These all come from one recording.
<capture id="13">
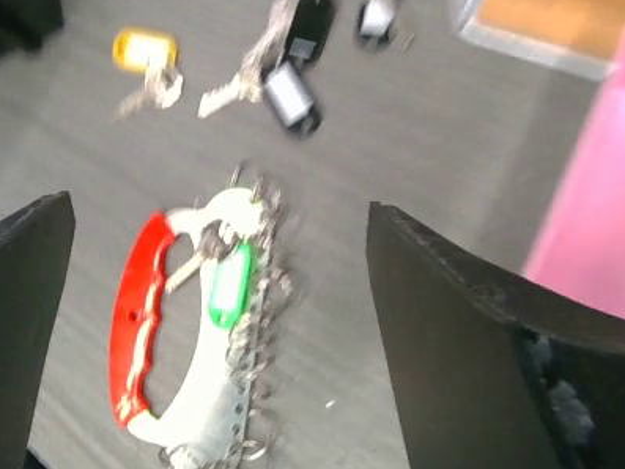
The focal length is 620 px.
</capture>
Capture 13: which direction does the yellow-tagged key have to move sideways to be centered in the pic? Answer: Right.
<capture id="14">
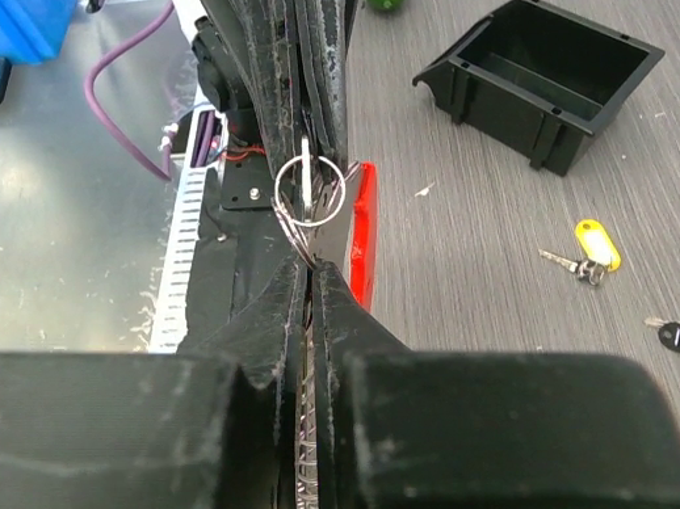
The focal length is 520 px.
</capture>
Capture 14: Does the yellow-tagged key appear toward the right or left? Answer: Right.
